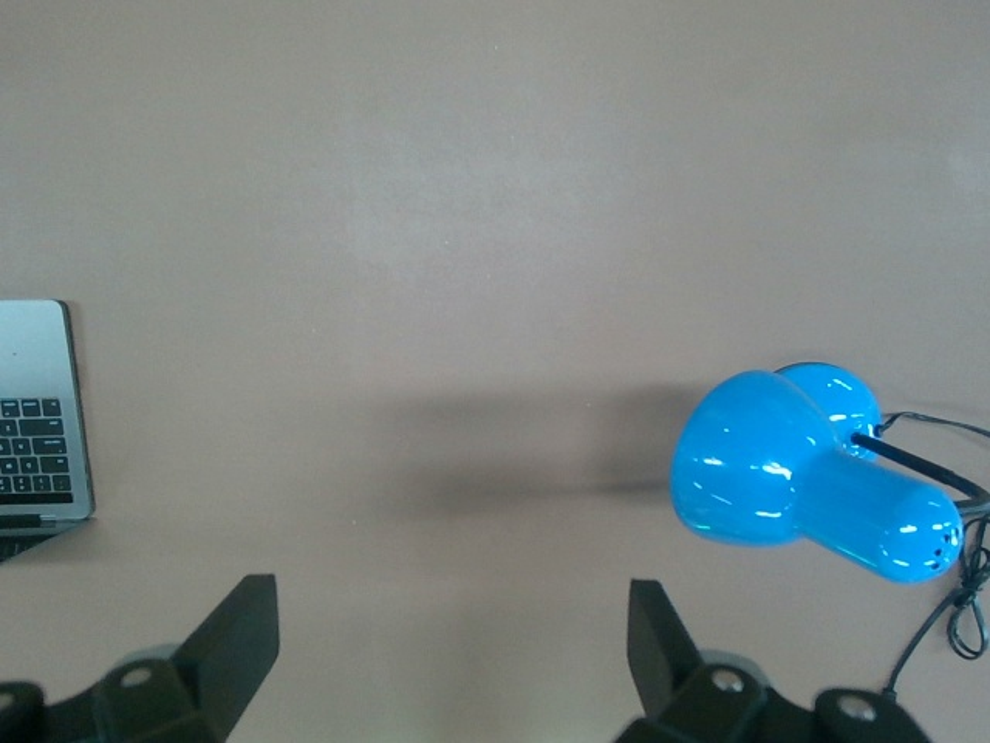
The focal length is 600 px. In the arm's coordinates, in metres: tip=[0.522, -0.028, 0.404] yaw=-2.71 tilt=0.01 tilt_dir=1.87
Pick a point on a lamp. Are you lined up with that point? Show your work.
Lamp: pixel (812, 474)
Going straight down, the gripper lands at: (484, 381)
Error right in the image ≈ 0.185 m
Error up in the image ≈ -0.019 m
Image right, in the arm's axes = (cos(yaw), sin(yaw)) = (cos(-2.71), sin(-2.71)) = (-0.908, -0.418)
Image up, in the arm's axes = (-sin(yaw), cos(yaw)) = (0.418, -0.908)
Move = error right × image right + error up × image up = 0.185 × (-0.908, -0.418) + (-0.019) × (0.418, -0.908) = (-0.176, -0.060) m
New position = tip + move = (0.522, -0.028) + (-0.176, -0.060) = (0.346, -0.088) m
Length of the move = √((-0.176)² + (-0.060)²) = 0.186 m
Lined up (within 0.02 m)? 0.186 ≥ 0.02, so no
